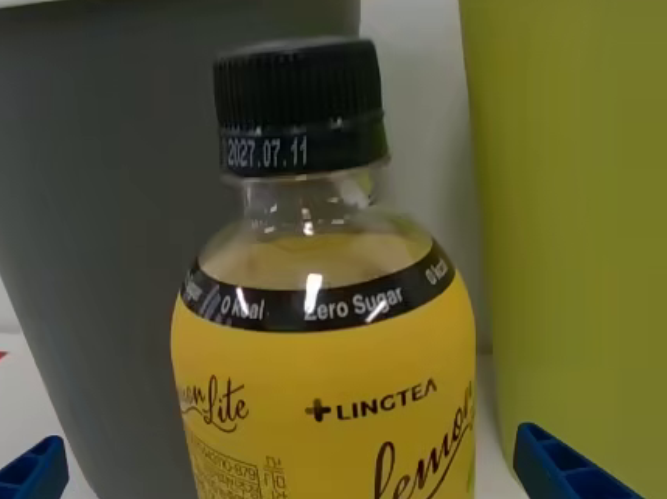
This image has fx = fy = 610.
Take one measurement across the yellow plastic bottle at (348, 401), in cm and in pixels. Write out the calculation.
True size ≈ 5.7 cm
Edge pixels: (179, 401), (474, 401)
Apparent size = 474 - 179 = 295 px
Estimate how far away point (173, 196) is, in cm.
21.5
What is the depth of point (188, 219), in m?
0.22
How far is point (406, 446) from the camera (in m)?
0.10
